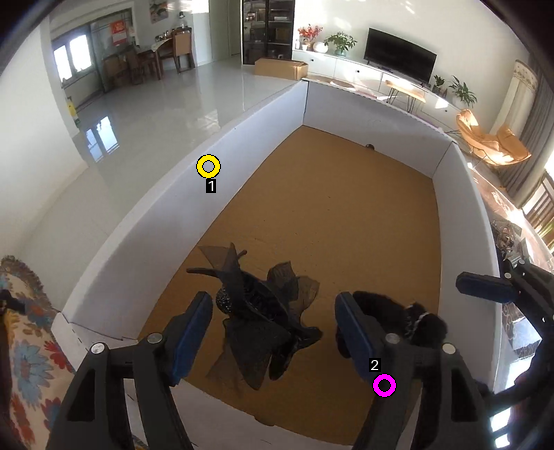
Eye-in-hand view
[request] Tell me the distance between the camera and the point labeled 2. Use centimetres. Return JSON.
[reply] {"answer_cm": 4.3}
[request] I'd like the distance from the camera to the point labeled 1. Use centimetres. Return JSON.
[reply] {"answer_cm": 17.4}
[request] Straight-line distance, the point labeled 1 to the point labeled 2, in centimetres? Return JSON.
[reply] {"answer_cm": 18.9}
